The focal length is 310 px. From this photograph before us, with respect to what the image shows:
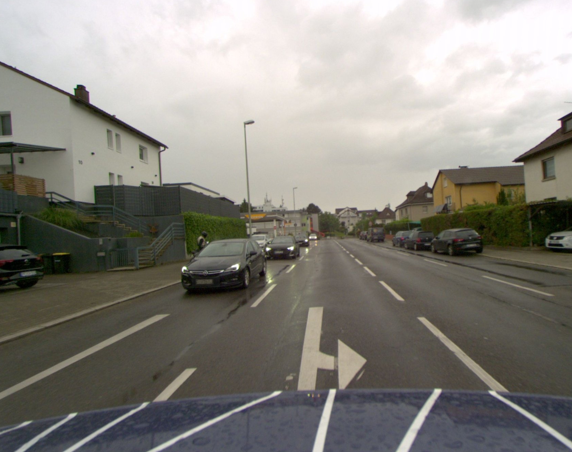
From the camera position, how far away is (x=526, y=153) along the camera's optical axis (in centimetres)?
2189

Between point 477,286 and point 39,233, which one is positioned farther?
point 39,233

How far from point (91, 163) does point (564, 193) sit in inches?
1182

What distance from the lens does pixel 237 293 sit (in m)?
9.18

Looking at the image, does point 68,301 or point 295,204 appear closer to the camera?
point 68,301

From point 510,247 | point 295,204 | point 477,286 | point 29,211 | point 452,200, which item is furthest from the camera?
point 295,204

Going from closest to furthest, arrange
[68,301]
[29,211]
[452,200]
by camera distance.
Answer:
[68,301], [29,211], [452,200]

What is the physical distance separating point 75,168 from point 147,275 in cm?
911

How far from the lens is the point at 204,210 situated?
25.0 metres

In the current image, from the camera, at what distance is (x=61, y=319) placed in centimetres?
728

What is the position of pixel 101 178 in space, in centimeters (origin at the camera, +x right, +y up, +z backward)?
(-1099, 287, -2130)

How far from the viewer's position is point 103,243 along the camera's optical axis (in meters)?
15.7

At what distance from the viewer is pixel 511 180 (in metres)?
35.2

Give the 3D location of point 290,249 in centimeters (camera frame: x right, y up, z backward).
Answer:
(46, -146, -1899)

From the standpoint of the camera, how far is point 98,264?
15.8 metres

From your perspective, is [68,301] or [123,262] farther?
[123,262]

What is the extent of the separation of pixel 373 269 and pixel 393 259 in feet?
13.2

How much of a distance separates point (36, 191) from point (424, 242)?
22.5 metres

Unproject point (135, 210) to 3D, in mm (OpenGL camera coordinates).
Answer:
(-8863, 915, -20781)

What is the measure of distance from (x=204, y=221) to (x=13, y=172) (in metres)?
10.2

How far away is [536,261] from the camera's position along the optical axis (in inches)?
450

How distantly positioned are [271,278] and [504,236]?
1369 cm

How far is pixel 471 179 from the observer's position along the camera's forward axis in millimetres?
36965
